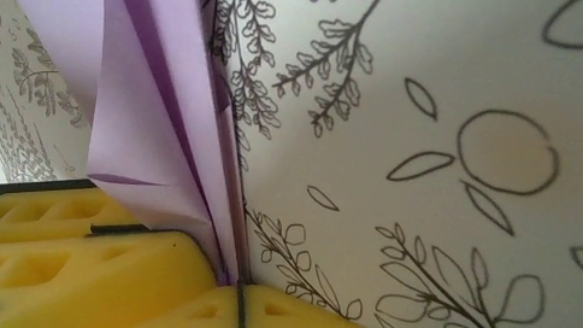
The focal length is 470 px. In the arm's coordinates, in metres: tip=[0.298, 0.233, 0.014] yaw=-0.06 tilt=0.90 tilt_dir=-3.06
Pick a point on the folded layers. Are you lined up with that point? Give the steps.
Folded layers: at (136, 22)
Spot straight below the gripper: (257, 298)
Offset right in the image ≈ -0.022 m
Offset up in the image ≈ 0.054 m
Image right, in the arm's axes = (cos(yaw), sin(yaw)) = (cos(-0.06), sin(-0.06)) = (0.998, -0.060)
Image up, in the arm's axes = (-sin(yaw), cos(yaw)) = (0.060, 0.998)
Move = offset right × image right + offset up × image up = -0.022 × (0.998, -0.060) + 0.054 × (0.060, 0.998) = (-0.019, 0.055) m
Goal = tip + move = (0.298, 0.233) + (-0.019, 0.055) = (0.279, 0.288) m
Length of the move = √((-0.019)² + 0.055²) = 0.058 m
Lined up (within 0.02 m)? 0.058 ≥ 0.02, so no
